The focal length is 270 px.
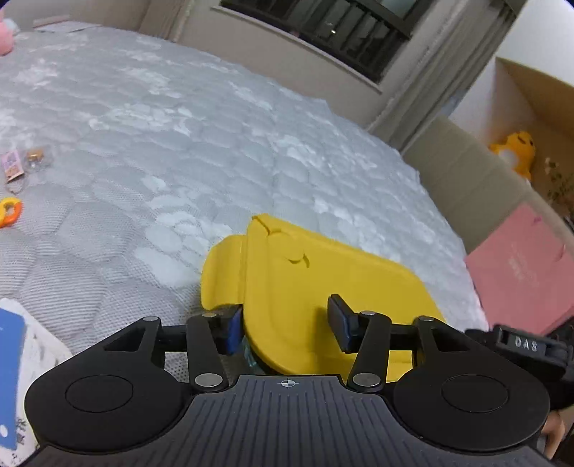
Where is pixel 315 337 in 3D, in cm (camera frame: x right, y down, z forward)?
(1.8, 6.2, 15.9)

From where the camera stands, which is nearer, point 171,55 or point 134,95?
point 134,95

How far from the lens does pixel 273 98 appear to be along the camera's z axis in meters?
0.778

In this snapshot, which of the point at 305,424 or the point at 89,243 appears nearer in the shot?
the point at 305,424

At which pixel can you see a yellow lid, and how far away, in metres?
(323, 283), 0.208 metres

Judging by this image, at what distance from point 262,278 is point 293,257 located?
0.046 metres

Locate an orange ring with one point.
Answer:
(9, 212)

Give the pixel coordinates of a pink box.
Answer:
(520, 272)

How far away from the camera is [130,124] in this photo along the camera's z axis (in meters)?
0.325

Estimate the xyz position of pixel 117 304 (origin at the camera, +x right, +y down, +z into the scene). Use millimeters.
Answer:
(-129, 50, 170)

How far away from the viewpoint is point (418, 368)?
0.061 metres

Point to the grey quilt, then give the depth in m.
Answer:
(179, 119), 0.405 m

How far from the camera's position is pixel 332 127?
2.783 ft

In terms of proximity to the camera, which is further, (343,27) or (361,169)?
(343,27)

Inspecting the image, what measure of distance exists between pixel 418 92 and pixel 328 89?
2.212 feet

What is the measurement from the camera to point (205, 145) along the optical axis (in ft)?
1.260

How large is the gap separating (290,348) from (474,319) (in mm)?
509

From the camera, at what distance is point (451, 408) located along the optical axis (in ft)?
0.144

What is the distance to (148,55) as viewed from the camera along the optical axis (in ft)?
1.972

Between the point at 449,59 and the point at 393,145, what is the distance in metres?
0.882

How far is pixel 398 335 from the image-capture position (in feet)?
0.308
